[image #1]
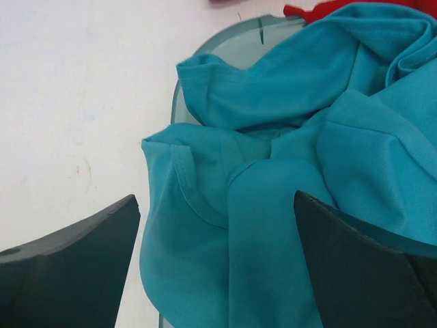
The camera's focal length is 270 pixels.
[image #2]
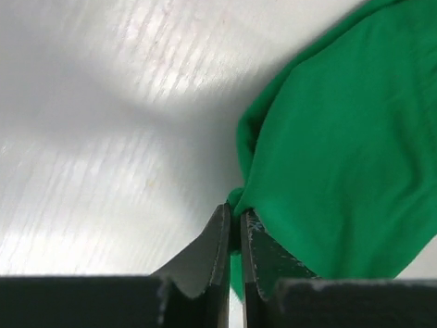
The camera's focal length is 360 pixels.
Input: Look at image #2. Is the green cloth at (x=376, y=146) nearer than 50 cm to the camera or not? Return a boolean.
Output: True
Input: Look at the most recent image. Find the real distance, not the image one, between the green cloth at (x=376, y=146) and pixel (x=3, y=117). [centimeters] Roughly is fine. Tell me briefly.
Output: Roughly 21 cm in a straight line.
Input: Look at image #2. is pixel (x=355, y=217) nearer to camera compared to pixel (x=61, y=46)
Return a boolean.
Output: False
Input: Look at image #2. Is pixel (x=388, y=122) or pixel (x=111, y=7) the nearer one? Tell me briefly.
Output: Pixel (x=111, y=7) is closer.
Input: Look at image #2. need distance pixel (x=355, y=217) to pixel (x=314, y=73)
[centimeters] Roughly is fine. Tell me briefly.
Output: Approximately 12 cm.
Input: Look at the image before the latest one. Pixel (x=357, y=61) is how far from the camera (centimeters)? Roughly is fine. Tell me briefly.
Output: I'd estimate 19 cm.
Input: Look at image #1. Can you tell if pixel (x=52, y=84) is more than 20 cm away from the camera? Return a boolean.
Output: True
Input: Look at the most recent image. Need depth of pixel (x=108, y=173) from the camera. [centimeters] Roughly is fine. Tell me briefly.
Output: Maybe 17 cm.
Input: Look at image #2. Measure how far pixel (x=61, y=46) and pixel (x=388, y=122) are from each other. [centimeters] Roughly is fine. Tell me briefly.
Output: They're about 19 cm apart.
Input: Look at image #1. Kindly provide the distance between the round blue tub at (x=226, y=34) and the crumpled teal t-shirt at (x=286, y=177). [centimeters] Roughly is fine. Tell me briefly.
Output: The distance is about 14 cm.
